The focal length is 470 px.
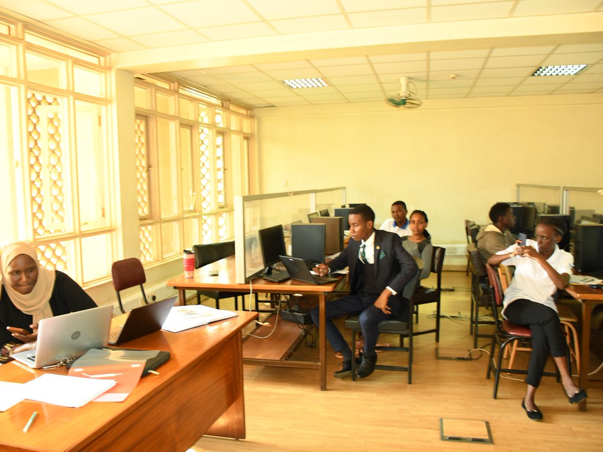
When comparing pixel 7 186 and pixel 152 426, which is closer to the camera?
pixel 152 426

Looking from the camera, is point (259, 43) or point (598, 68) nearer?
point (259, 43)

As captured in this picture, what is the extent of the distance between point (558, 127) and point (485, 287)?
5.11 meters

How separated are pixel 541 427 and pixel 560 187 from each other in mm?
3606

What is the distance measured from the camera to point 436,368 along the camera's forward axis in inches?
150

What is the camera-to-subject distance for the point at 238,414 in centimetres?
273

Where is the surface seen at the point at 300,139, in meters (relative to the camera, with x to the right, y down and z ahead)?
(-0.01, -1.67, 9.01)

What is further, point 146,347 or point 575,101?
point 575,101

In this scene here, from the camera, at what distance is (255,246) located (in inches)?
149

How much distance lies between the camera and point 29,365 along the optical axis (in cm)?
188

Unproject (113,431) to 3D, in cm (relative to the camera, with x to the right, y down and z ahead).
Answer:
(-65, 71, 160)

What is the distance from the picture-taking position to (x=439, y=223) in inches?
339

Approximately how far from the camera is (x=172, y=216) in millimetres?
6385

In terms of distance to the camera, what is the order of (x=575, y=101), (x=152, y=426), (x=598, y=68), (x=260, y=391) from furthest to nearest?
(x=575, y=101) → (x=598, y=68) → (x=260, y=391) → (x=152, y=426)

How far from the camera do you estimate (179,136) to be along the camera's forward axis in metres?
6.52

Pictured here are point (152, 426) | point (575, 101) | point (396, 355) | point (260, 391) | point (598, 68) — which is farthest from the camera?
point (575, 101)

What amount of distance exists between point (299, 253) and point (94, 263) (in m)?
2.42

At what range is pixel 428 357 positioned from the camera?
404 centimetres

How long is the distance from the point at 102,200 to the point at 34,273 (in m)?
2.66

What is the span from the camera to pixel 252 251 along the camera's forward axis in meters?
3.71

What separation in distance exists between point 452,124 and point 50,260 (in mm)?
6865

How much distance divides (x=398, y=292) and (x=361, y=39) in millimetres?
2506

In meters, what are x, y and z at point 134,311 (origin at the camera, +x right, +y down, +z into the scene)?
(-0.75, 0.39, 2.09)
